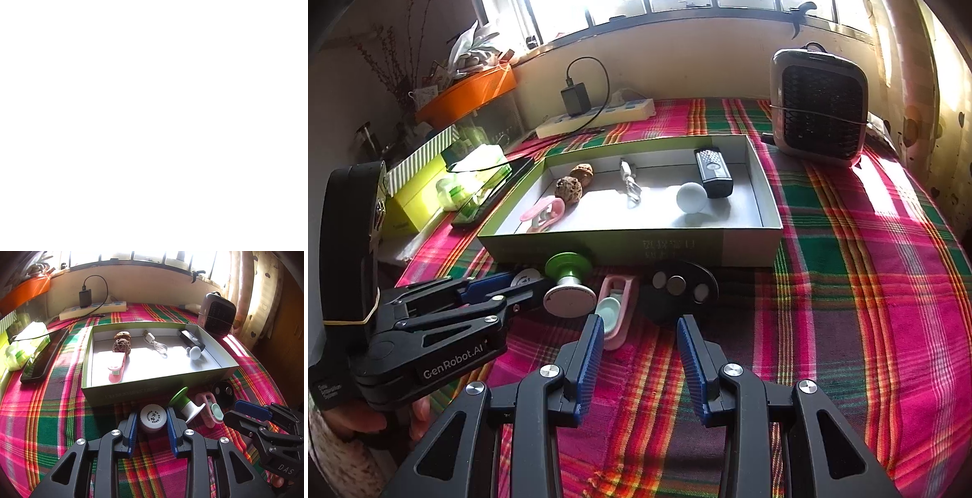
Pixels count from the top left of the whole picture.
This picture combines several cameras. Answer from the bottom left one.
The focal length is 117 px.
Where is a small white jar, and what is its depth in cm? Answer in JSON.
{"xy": [152, 418], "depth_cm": 11.0}
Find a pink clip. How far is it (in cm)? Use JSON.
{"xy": [209, 410], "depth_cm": 12.2}
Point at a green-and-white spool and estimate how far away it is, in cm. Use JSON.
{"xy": [185, 403], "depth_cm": 12.2}
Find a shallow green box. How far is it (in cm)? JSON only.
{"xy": [122, 393], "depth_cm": 11.9}
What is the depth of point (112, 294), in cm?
39.1
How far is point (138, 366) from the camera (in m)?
0.178
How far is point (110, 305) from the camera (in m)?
0.331
